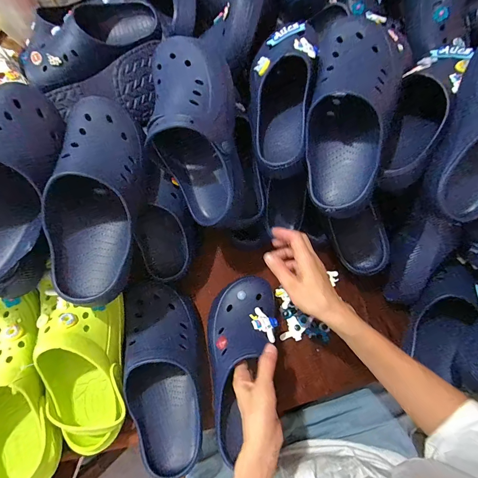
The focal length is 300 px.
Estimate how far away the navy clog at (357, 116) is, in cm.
43.5
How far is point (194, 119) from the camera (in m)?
0.398
